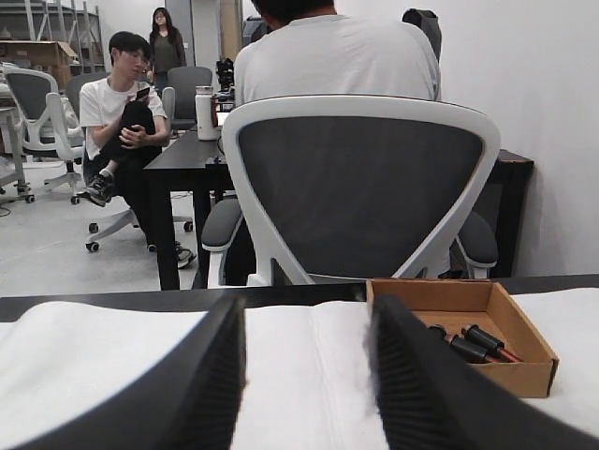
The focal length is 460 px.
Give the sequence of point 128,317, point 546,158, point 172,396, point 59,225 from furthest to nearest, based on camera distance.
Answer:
point 59,225, point 546,158, point 128,317, point 172,396

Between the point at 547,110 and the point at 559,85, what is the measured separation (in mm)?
80

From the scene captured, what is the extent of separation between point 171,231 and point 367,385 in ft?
3.49

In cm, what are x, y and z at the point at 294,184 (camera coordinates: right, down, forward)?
(-1.0, -3.5, 77.0)

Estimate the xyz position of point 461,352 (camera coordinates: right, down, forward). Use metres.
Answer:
(0.161, 0.147, 0.463)

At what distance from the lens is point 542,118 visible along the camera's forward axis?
4.594ft

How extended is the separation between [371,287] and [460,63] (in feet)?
5.23

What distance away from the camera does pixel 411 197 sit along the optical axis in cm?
77.3

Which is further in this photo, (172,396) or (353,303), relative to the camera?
(353,303)

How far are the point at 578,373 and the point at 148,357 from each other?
0.42m

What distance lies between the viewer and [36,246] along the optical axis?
268.4 centimetres

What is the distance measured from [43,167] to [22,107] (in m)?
1.06

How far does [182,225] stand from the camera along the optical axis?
2831mm

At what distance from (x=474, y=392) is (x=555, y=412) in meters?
0.41

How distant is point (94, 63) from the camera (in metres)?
5.01

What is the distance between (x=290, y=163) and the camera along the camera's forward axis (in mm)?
752

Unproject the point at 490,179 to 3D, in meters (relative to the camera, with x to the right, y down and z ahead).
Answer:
(0.612, -0.082, 1.495)

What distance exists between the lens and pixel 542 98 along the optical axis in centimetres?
139.1

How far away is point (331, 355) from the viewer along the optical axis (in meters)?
0.48

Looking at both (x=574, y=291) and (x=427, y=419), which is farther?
(x=574, y=291)

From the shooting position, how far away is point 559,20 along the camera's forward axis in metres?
1.29

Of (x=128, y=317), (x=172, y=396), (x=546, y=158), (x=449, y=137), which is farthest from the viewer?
(x=546, y=158)

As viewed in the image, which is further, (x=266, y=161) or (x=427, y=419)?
(x=266, y=161)
